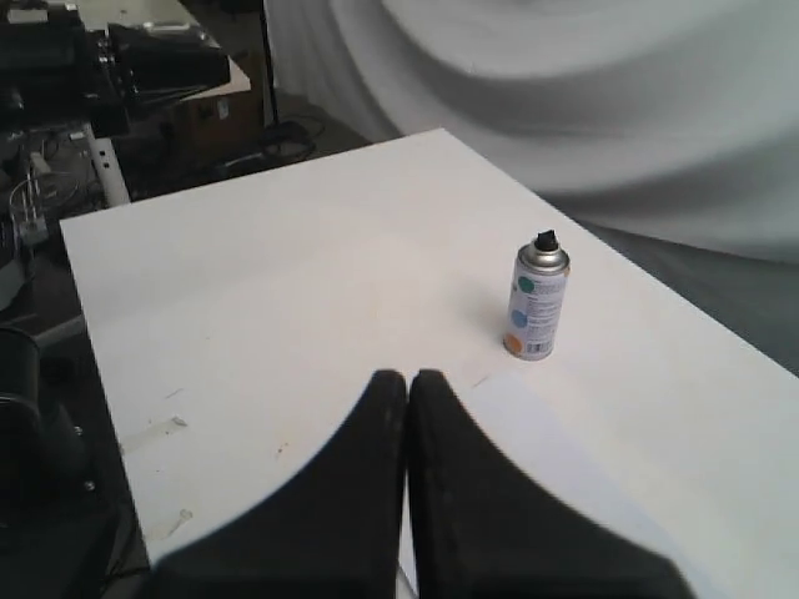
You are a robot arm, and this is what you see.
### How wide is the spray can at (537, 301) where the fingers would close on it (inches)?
2.2 inches

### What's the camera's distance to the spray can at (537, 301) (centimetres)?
69.4 centimetres

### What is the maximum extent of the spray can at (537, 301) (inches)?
6.5 inches

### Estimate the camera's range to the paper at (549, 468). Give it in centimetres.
63.1 centimetres

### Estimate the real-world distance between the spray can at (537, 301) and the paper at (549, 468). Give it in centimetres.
17.9 centimetres

